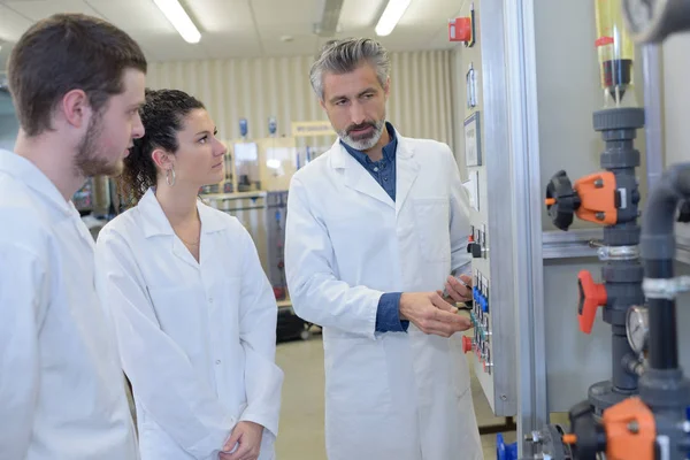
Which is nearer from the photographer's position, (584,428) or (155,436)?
(584,428)

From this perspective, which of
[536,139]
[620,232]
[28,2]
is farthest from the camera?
[28,2]

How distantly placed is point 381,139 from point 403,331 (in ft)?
1.86

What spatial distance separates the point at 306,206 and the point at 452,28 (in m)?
0.66

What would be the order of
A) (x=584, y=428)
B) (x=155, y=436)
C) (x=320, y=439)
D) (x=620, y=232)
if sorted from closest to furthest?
(x=584, y=428) → (x=620, y=232) → (x=155, y=436) → (x=320, y=439)

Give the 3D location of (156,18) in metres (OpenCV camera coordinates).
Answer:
(-1.59, -1.79, 5.23)

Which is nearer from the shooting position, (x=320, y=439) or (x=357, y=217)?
(x=357, y=217)

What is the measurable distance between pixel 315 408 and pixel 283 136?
3276 mm

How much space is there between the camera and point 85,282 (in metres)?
1.16

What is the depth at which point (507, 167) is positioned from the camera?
121 centimetres

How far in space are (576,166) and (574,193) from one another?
339 millimetres

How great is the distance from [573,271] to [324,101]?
859 millimetres

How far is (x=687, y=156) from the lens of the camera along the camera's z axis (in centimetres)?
106

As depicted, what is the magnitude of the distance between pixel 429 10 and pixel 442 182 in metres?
4.13

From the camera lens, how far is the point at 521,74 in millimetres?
1144

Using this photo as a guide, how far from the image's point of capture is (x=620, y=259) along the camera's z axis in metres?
0.90

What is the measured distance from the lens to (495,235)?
1.23m

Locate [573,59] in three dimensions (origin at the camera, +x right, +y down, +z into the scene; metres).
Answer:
(0.45, -0.34, 1.21)

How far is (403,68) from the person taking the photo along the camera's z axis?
23.2ft

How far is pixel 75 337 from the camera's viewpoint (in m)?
1.08

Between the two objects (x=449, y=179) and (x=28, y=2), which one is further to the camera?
(x=28, y=2)

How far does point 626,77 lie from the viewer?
103cm

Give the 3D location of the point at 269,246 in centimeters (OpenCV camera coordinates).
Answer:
(-74, 16, 606)
